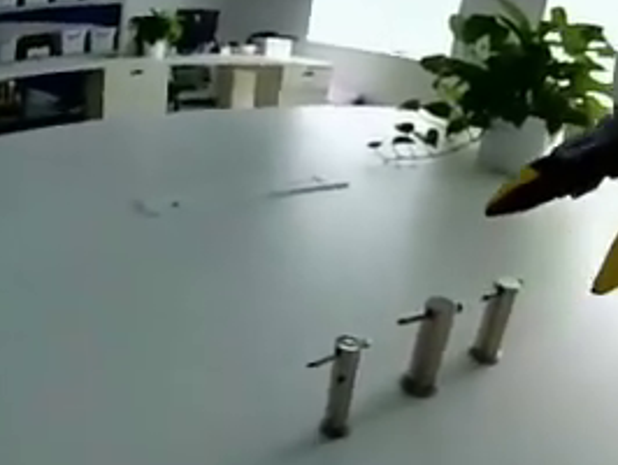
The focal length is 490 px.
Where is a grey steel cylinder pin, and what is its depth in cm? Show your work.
Position in the image: (500, 301)
Edge pixels: (481, 363), (507, 276)
Apparent size = sqrt((507 - 481)^2 + (363 - 276)^2) = 91 px
Physical size: about 6.9 cm
Depth = focal length * physical size / apparent size = 490 * 6.9 / 91 = 37.2 cm
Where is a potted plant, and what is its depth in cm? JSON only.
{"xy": [521, 80], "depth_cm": 83.3}
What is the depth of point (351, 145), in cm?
91.7
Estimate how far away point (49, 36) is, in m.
3.449
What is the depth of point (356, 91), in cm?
363.2
